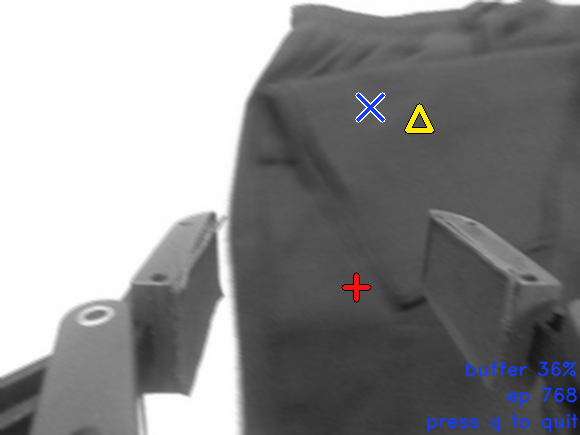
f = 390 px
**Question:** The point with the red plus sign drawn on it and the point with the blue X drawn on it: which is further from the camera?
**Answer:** The point with the blue X drawn on it

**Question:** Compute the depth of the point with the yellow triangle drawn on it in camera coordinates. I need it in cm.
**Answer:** 24.9cm

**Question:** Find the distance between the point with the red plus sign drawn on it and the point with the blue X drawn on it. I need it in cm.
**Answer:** 12.3cm

